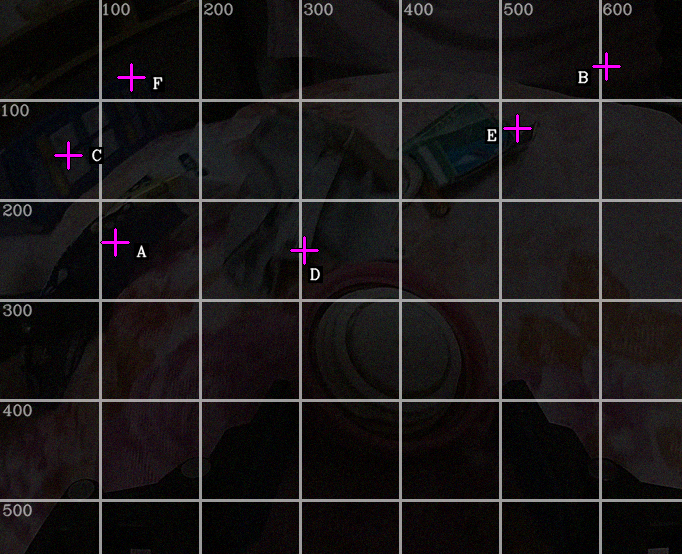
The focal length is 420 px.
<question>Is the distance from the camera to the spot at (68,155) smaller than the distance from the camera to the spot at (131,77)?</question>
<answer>Yes.</answer>
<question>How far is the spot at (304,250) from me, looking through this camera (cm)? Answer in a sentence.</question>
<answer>From where the picture was taken, the spot at (304,250) is about 14.0cm away.</answer>
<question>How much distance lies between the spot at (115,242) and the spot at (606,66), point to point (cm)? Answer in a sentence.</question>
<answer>The real-world distance between the spot at (115,242) and the spot at (606,66) is approximately 97.1cm.</answer>
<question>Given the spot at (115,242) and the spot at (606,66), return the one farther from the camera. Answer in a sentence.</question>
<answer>Of the spot at (115,242) and the spot at (606,66), the more remote from the camera is the spot at (606,66).</answer>
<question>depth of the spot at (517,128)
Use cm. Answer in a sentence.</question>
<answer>From the viewpoint of this photo, the spot at (517,128) is 22.1cm away.</answer>
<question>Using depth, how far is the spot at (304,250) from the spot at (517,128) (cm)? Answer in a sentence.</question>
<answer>distance from the spot at (304,250) to the spot at (517,128) is roughly 16.4cm</answer>
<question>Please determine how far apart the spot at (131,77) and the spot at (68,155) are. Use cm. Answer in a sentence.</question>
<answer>The distance from the spot at (131,77) to the spot at (68,155) is 10.1cm.</answer>
